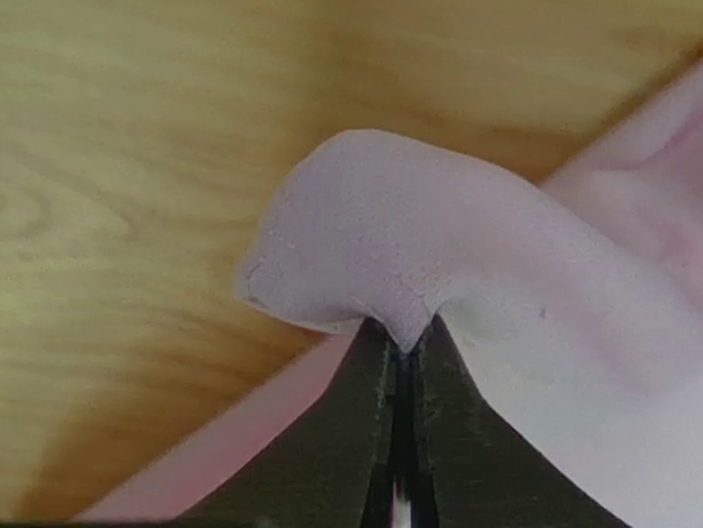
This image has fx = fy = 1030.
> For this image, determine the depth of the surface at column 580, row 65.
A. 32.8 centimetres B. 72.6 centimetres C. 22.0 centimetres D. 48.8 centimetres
C
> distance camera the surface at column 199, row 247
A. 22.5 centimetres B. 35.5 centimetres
A
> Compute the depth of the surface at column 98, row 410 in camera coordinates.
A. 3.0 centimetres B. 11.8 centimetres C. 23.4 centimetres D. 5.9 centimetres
C
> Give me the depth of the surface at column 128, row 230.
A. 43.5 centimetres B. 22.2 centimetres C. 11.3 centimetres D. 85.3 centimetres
B
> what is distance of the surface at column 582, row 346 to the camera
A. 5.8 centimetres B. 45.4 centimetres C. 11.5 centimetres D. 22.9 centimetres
D
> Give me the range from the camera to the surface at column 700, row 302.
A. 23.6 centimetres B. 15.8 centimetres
A
